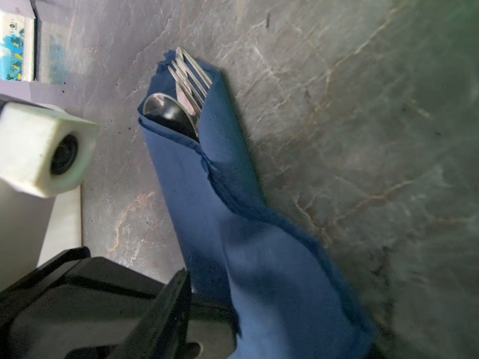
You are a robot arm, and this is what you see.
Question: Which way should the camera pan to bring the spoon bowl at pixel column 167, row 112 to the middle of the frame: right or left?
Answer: left

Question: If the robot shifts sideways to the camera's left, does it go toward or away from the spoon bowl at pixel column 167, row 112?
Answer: toward

